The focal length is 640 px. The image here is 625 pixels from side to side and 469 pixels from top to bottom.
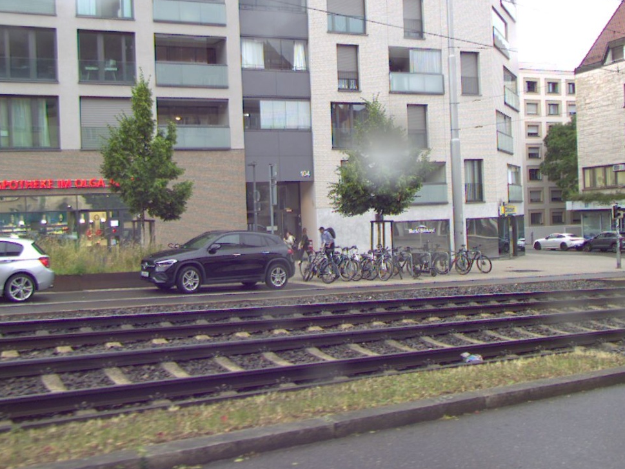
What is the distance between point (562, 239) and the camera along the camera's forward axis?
174 ft

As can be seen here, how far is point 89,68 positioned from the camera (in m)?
27.9

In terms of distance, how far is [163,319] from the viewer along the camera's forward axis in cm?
1054

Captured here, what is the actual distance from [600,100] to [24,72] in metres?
47.2

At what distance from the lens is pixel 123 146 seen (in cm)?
2145

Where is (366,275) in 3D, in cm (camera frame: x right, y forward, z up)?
(176, 2174, -131)

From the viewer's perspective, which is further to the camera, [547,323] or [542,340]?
[547,323]

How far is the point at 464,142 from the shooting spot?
1403 inches

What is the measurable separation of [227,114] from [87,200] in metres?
7.61

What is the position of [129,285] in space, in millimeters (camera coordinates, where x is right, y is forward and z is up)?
(-5116, 17427, -1368)

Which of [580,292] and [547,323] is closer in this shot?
[547,323]

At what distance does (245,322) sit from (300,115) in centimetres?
2329

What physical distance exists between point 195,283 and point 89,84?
49.5ft

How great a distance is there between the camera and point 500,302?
12.9 meters

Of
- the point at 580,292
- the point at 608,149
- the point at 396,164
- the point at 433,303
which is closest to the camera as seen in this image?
the point at 433,303

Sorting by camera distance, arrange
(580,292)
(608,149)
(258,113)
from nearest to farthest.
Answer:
(580,292)
(258,113)
(608,149)

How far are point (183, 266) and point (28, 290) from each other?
3877 mm

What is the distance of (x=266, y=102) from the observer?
102 ft

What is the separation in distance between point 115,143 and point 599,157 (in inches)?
1860

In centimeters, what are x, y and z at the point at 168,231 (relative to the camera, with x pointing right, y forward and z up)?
(-673, 2906, 11)

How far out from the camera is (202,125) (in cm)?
2962

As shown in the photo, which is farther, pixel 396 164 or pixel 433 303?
pixel 396 164

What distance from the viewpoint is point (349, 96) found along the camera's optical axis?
32.7 metres
